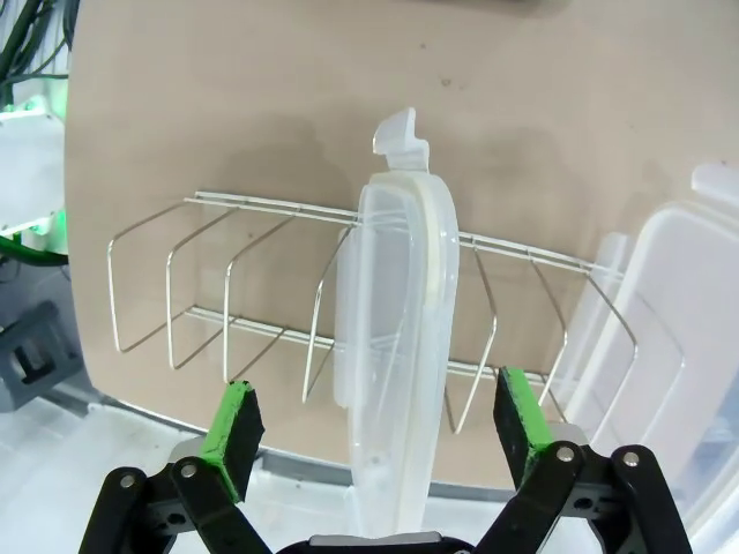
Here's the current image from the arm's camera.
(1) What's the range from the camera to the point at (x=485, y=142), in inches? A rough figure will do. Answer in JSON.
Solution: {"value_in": 9}
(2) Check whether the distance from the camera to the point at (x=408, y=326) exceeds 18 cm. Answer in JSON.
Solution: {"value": false}
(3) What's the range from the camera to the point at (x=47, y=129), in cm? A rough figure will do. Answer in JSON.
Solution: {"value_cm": 37}
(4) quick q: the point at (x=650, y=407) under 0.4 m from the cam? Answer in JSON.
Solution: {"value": true}
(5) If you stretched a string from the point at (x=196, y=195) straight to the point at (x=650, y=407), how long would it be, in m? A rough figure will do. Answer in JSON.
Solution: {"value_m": 0.31}
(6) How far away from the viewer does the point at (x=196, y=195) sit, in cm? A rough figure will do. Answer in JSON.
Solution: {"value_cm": 27}
